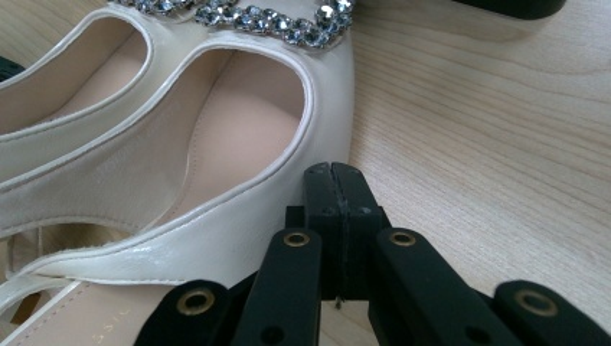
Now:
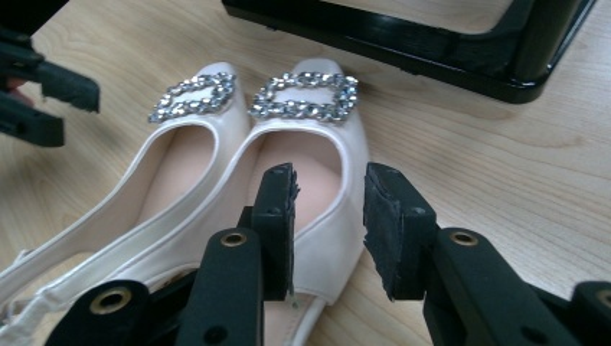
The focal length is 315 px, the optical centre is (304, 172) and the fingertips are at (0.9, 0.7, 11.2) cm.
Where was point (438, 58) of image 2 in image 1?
out of view
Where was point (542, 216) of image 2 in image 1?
[563, 165]
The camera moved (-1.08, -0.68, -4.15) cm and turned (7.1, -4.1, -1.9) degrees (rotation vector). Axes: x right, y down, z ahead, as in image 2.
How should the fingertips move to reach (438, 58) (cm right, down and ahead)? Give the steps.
Same point in image 1: out of view, so can't triangulate
Depth ≈ 18.7 cm
Right of the camera = (x − centre x) × depth ÷ focal length = (438 − 304) × 18.7 ÷ 315 = 8.0 cm
Down from the camera = (y − centre y) × depth ÷ focal length = (58 − 172) × 18.7 ÷ 315 = -6.8 cm
From the fingertips = (right, down, depth) − fingertips = (8.0, -6.8, 18.7) − (0.9, 0.7, 11.2) = (7.1, -7.5, 7.5) cm
Between the fingers? no
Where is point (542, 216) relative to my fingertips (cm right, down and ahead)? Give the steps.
Same point in image 1: (563, 165)
Lens distortion: small
Without the rotation = (563, 165) rotated by (-7.1, 4.1, 1.9) degrees = (605, 215)
Disparity in x = 605 − 542 = 63 px
Pixels from centre = 605 − 304 = 301 px
Depth = (focal length × move right − pixels from centre × move ahead) ÷ disparity = (315 × (-1.08) − 301 × (-4.15)) ÷ 63 = (-340.2 − (-1249.15)) ÷ 63 = 908.95 ÷ 63 = 14.4 cm
Right of the camera = (x − centre x) × depth ÷ focal length = (542 − 304) × 14.4 ÷ 315 = 10.9 cm
Down from the camera = (y − centre y) × depth ÷ focal length = (216 − 172) × 14.4 ÷ 315 = 2.0 cm
From the fingertips = (right, down, depth) − fingertips = (10.9, 2.0, 14.4) − (0.9, 0.7, 11.2) = (10.0, 1.3, 3.2) cm
Between the fingers? no
